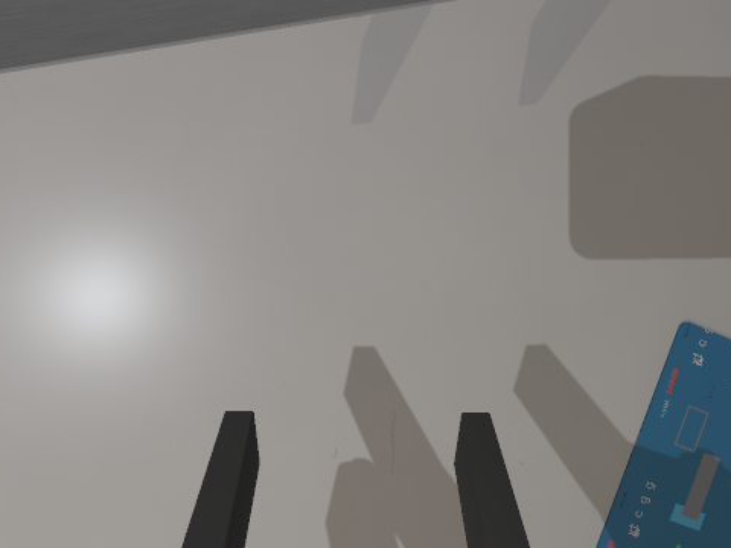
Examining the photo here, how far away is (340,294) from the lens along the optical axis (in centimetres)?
18.5

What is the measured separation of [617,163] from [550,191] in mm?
26

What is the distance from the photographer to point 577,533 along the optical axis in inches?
7.79

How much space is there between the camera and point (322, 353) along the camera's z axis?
0.605 feet

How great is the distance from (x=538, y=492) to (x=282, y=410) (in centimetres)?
9.0

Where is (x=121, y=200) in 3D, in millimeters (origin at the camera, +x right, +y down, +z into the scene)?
(-72, -22, 175)

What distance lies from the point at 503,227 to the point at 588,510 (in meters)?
0.10

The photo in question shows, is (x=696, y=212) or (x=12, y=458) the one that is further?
(x=696, y=212)

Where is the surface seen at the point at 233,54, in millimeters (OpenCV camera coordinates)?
(-40, -67, 179)

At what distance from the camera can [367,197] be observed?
185 mm

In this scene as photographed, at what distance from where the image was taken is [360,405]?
7.34 inches

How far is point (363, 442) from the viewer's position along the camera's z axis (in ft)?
0.61

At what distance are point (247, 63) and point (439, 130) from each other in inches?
2.47

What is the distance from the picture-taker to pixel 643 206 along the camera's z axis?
0.651 feet

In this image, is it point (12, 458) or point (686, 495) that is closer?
point (12, 458)

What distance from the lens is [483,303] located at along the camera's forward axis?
0.19 meters

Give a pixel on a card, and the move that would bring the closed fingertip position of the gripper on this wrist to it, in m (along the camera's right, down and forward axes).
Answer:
(705, 446), offset (0.120, 0.027, 0.087)
